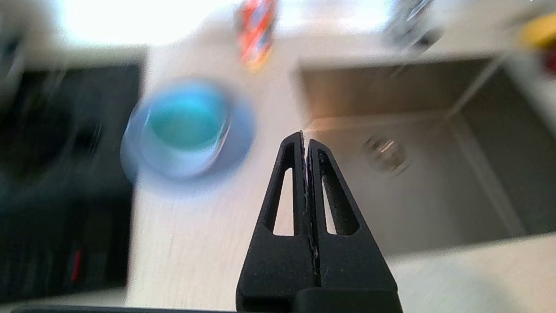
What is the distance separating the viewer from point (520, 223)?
68.1 cm

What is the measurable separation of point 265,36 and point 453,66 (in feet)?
1.51

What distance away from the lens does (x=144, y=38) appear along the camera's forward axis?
60.7 centimetres

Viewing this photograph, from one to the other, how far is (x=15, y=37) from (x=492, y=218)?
1063mm

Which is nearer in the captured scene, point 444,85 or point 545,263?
point 545,263

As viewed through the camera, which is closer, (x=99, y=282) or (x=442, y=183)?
(x=99, y=282)

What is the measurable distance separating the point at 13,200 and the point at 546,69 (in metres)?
0.97

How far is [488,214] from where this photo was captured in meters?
0.71

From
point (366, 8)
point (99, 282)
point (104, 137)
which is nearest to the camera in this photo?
point (99, 282)

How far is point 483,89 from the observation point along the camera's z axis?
0.76 meters

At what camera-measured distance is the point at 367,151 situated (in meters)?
0.78

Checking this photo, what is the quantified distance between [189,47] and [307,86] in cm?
26.0

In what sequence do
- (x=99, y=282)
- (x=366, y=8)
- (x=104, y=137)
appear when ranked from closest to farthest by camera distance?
(x=99, y=282) → (x=104, y=137) → (x=366, y=8)

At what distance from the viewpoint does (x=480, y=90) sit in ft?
2.52

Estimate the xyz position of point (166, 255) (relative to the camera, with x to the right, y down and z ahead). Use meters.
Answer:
(-0.152, 0.135, 0.408)

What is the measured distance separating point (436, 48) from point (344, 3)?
233mm

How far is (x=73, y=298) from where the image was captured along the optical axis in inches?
14.55

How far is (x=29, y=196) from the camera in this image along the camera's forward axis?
432 millimetres

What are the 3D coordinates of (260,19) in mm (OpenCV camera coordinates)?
(-29, -228, 505)

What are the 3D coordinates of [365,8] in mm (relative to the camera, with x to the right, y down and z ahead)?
(186, -316, 646)

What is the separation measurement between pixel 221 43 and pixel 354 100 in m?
0.34

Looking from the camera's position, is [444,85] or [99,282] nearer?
[99,282]

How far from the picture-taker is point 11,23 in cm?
53.8
